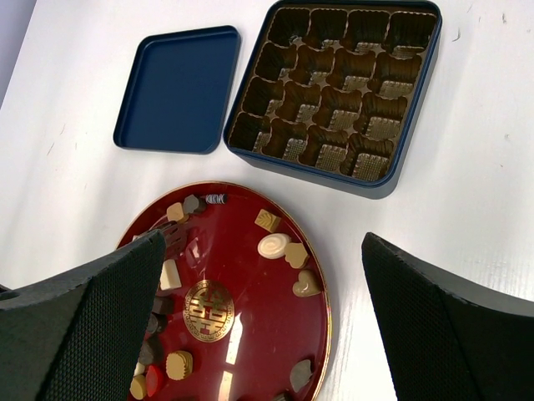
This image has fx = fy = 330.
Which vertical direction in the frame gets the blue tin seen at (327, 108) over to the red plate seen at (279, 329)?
down

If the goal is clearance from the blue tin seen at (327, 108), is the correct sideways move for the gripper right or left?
left

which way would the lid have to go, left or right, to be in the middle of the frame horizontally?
right

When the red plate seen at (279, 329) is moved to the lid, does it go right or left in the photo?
left

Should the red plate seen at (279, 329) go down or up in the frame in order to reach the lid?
up

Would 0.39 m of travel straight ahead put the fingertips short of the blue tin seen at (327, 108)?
no

